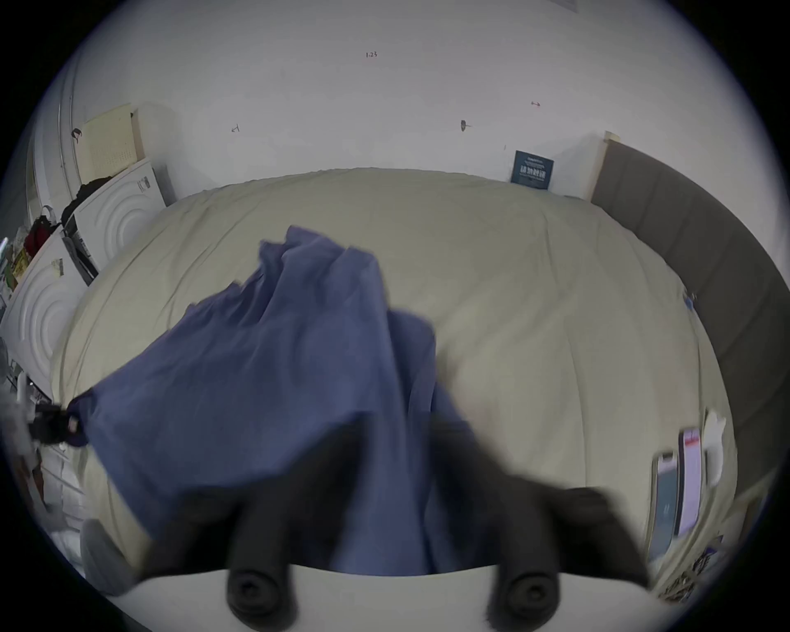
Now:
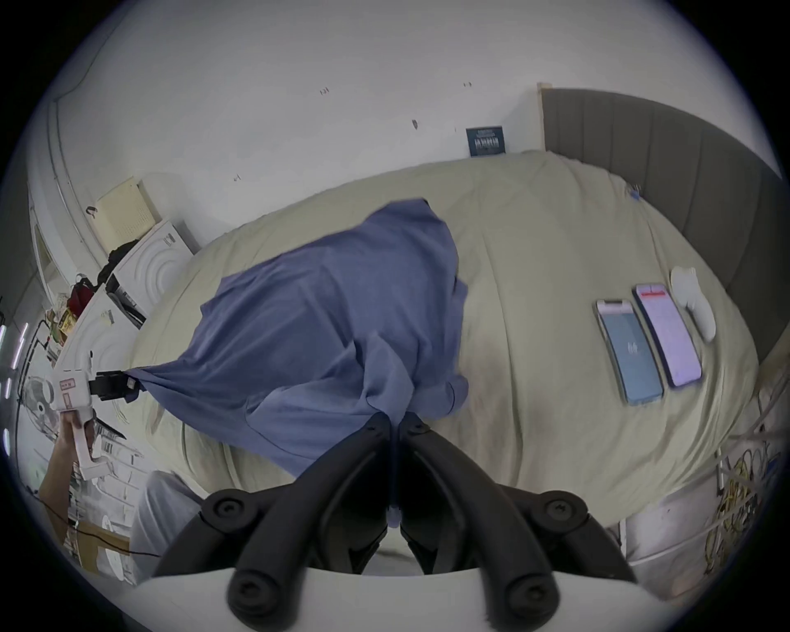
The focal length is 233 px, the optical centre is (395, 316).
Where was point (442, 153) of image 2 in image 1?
[483, 167]
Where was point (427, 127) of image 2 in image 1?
[475, 134]
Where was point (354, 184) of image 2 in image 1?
[373, 174]
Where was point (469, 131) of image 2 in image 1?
[519, 154]
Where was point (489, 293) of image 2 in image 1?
[575, 445]
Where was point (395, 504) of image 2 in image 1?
moved
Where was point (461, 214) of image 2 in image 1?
[534, 279]
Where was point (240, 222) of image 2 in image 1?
[225, 181]
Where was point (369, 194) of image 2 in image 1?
[394, 194]
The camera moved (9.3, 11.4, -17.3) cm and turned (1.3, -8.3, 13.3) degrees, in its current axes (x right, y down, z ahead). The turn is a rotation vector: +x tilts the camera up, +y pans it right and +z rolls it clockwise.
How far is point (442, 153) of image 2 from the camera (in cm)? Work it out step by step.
Match in image 1: (483, 167)
Lens distortion: too large to triangulate
Depth by eye ≈ 90.4 cm
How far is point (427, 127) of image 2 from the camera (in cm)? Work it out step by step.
Match in image 1: (475, 134)
Lens distortion: too large to triangulate
Depth by eye ≈ 81.9 cm
